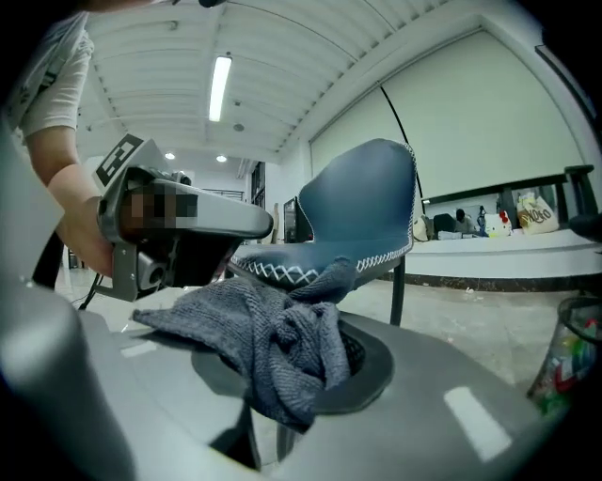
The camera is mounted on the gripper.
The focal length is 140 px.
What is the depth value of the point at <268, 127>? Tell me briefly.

It's roughly 257.6 centimeters from the lens.

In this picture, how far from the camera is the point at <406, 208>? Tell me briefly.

31.8 centimeters.

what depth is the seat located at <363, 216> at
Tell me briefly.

Roughly 41.9 centimeters from the viewpoint.

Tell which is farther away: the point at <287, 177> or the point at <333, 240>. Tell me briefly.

The point at <287, 177>, by depth.

